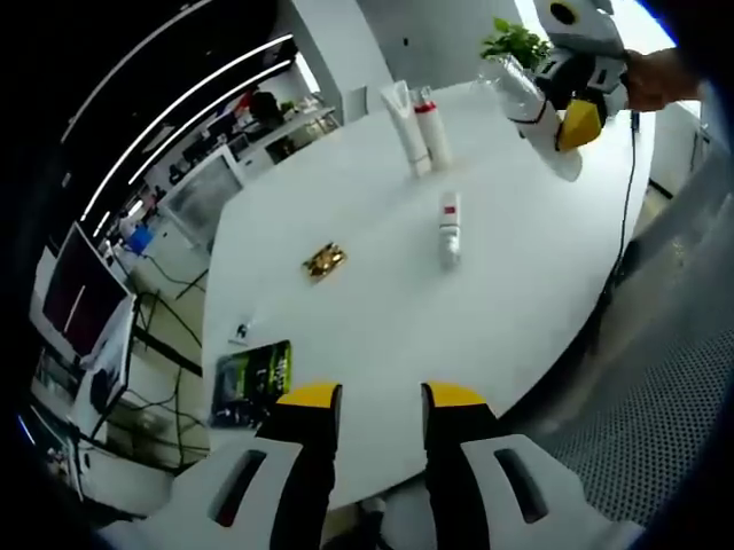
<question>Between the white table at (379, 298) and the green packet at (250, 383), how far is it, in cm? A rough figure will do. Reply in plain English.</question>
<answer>The segment joining the green packet at (250, 383) and the white table at (379, 298) has a length of 20 centimeters.</answer>
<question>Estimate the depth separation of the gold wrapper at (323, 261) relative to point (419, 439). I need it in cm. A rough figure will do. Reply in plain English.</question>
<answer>The distance from the camera to the gold wrapper at (323, 261) exceeds that to point (419, 439) by 20 centimeters.</answer>
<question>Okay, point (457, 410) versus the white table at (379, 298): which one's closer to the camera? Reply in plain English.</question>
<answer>Between point (457, 410) and the white table at (379, 298), the one more in the foreground is point (457, 410).</answer>
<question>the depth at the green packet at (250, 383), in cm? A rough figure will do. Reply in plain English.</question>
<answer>Along the camera's viewing axis, the green packet at (250, 383) is 27 centimeters out.</answer>
